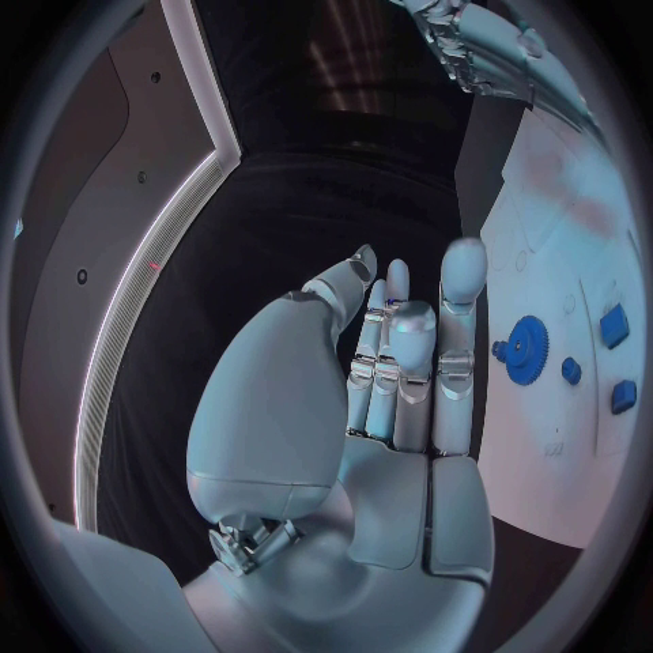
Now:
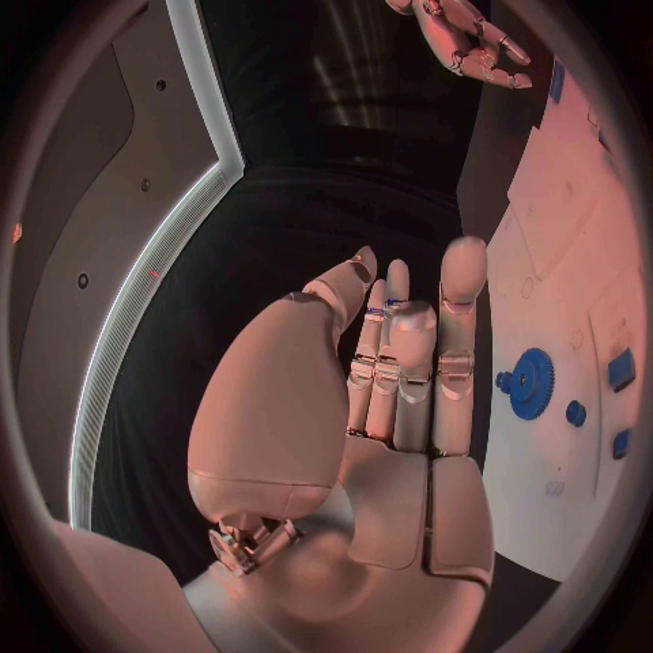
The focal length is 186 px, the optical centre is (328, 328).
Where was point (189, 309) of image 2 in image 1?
[189, 298]
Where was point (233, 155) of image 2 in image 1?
[229, 143]
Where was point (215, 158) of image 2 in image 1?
[211, 147]
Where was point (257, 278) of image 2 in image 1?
[256, 263]
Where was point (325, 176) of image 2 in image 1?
[323, 161]
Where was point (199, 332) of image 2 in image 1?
[199, 320]
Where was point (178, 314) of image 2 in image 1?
[178, 304]
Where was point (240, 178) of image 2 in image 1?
[236, 166]
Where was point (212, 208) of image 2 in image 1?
[210, 197]
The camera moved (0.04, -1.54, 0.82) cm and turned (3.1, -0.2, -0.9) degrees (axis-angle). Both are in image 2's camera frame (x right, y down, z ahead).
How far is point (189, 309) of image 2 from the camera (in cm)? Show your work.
Same point in image 1: (189, 298)
Lens distortion: too large to triangulate
Estimated depth ≈ 83.4 cm
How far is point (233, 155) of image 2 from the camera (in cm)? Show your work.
Same point in image 1: (229, 143)
Lens distortion: too large to triangulate
Estimated depth ≈ 108.3 cm
